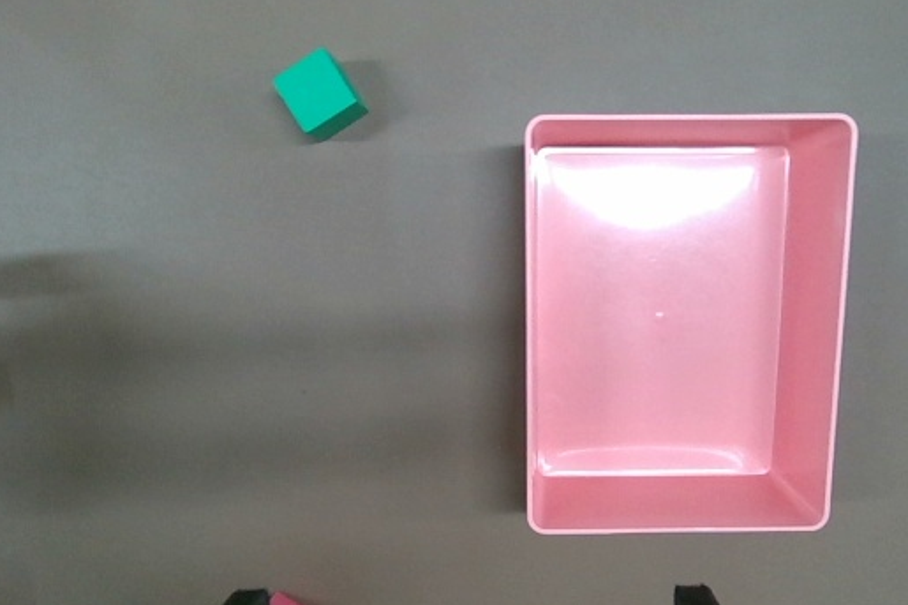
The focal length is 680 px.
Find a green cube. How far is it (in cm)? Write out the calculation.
Pixel: (316, 90)
Endpoints: (293, 113), (346, 78)
Apparent size = sqrt((346 - 293)^2 + (113 - 78)^2) = 64 px
True size ≈ 5.0 cm
Depth = focal length * true size / apparent size = 680 * 5.0 / 64 = 53.1 cm
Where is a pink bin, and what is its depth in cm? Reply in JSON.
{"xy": [688, 235], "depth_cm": 59.9}
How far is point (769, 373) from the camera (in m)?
0.62
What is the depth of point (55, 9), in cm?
56.8
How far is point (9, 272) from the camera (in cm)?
60.6
